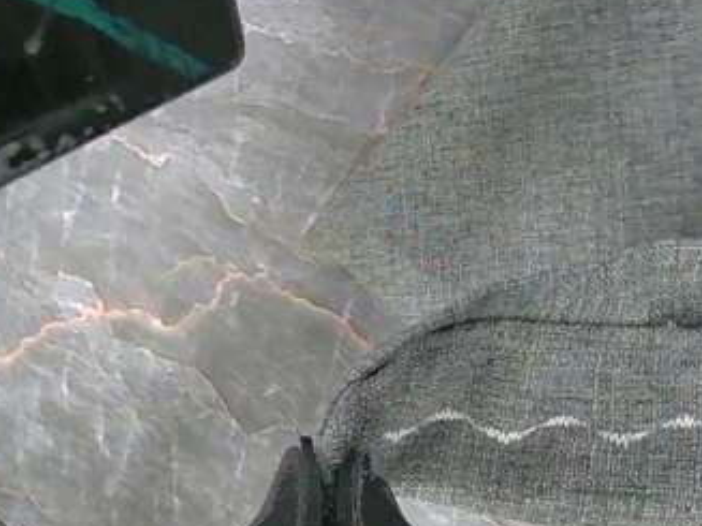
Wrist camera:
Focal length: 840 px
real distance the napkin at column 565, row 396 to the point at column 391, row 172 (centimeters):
11.4
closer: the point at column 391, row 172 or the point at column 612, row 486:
point at column 612, row 486
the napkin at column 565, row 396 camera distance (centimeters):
16.3
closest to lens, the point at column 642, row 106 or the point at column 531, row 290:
point at column 531, row 290
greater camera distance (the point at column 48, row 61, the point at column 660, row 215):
point at column 660, row 215
